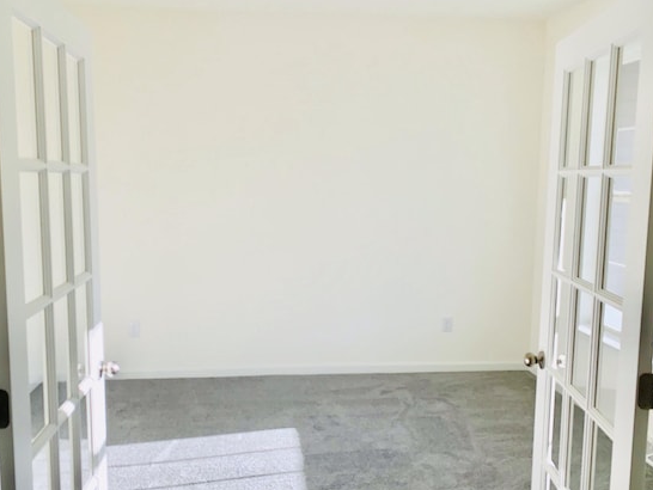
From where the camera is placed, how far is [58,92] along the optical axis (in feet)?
4.87

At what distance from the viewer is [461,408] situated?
3602mm

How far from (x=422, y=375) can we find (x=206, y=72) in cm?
271

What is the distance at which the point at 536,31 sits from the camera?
4.05m

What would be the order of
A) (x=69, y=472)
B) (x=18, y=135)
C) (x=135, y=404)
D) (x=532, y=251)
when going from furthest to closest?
(x=532, y=251) > (x=135, y=404) > (x=69, y=472) > (x=18, y=135)

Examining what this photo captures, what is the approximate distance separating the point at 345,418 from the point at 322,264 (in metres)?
1.16

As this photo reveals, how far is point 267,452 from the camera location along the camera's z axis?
300 centimetres

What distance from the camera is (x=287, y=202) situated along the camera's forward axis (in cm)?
403

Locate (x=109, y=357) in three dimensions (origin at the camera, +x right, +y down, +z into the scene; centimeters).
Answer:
(-159, 83, 401)

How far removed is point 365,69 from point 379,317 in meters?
1.82

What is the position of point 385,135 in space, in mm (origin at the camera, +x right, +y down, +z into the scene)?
(429, -794, 4034)

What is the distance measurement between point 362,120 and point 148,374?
243 cm

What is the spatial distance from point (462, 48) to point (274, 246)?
1971 millimetres

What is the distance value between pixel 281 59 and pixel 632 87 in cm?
281

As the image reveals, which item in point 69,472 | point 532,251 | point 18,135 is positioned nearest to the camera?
point 18,135

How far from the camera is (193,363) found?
4.10 metres

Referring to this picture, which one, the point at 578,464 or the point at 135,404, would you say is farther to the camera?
the point at 135,404

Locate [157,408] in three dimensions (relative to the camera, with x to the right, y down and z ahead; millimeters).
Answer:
(-1094, 1055, 3548)

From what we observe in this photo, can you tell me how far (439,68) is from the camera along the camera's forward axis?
4016 millimetres

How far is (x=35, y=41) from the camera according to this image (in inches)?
52.0

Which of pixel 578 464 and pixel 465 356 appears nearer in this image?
pixel 578 464

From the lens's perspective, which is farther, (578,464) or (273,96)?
(273,96)

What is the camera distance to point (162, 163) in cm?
389
